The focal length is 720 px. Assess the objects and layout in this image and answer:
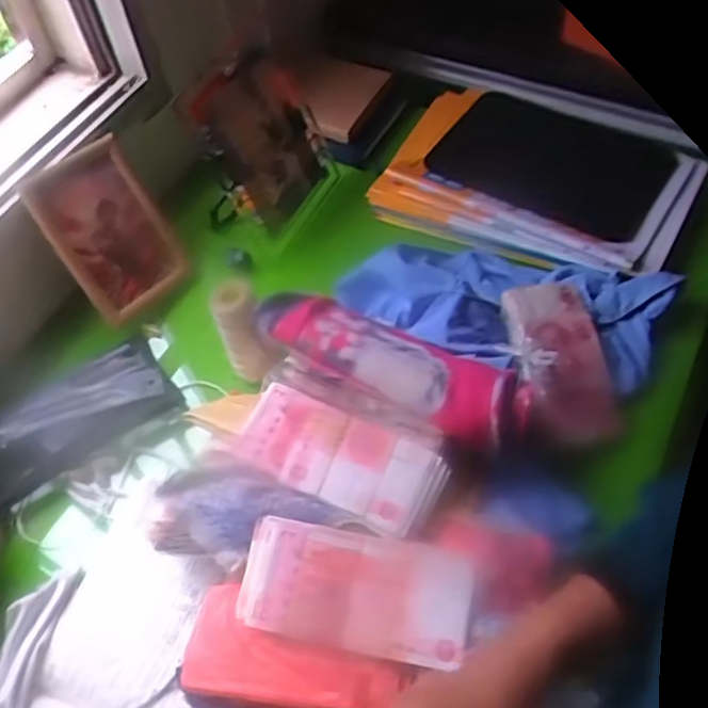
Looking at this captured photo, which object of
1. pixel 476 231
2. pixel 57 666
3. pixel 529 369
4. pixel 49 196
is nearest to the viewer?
pixel 57 666

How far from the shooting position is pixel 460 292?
0.731m

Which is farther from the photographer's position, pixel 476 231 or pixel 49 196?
pixel 476 231

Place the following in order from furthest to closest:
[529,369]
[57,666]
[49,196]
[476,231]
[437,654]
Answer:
[476,231], [49,196], [529,369], [57,666], [437,654]

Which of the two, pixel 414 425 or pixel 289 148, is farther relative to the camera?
pixel 289 148

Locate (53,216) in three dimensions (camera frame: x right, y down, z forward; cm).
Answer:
(-33.6, -15.3, 80.4)

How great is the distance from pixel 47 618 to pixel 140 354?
302mm

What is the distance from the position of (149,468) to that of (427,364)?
1.012 ft

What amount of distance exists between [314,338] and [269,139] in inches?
14.60

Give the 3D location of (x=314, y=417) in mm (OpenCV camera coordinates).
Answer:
(-36, 58, 655)

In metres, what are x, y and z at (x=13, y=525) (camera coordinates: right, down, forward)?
(-0.338, 0.170, 0.713)

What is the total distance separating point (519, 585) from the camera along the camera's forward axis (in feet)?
1.965

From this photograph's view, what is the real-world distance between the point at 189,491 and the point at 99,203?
1.295 ft

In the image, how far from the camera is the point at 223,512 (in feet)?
2.000

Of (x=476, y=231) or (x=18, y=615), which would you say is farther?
(x=476, y=231)

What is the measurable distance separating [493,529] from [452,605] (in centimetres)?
9.1

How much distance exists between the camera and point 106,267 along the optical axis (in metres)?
0.851

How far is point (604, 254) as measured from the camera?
0.846 m

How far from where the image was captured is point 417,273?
29.58 inches

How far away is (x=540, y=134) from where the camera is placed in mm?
1106

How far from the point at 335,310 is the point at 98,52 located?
1.759ft

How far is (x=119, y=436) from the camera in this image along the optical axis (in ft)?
2.514

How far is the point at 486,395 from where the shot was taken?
0.653 metres
